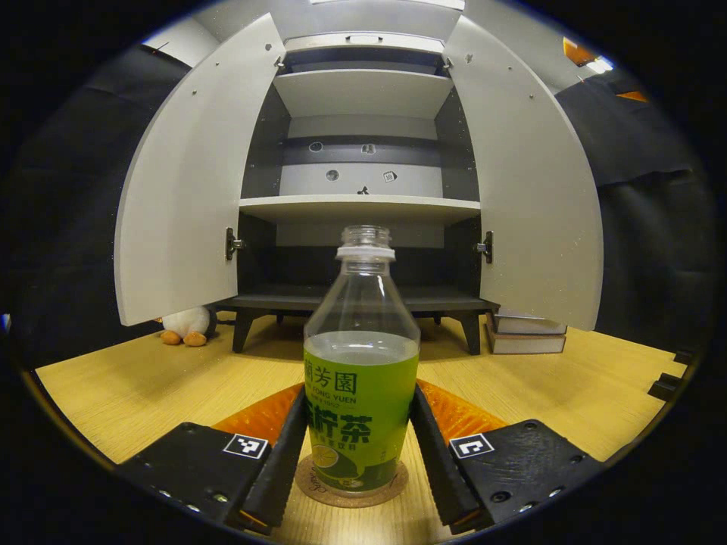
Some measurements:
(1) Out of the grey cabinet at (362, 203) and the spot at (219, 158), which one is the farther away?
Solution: Seen from the camera, of the grey cabinet at (362, 203) and the spot at (219, 158) the further one is the grey cabinet at (362, 203).
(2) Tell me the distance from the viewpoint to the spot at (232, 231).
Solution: The spot at (232, 231) lies at roughly 348 mm from the camera.
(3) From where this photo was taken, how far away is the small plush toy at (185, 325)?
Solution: The small plush toy at (185, 325) lies at roughly 382 mm from the camera.
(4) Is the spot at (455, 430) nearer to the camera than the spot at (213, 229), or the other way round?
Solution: Depth-wise, of the spot at (213, 229) and the spot at (455, 430), the nearer is the spot at (455, 430).
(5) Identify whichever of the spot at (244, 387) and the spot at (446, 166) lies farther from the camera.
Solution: Between the spot at (446, 166) and the spot at (244, 387), the one that lies farther from the camera is the spot at (446, 166).
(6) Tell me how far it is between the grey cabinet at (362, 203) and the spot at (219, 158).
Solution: The actual distance between the grey cabinet at (362, 203) and the spot at (219, 158) is close to 254 mm.
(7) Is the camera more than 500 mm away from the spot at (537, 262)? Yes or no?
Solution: No
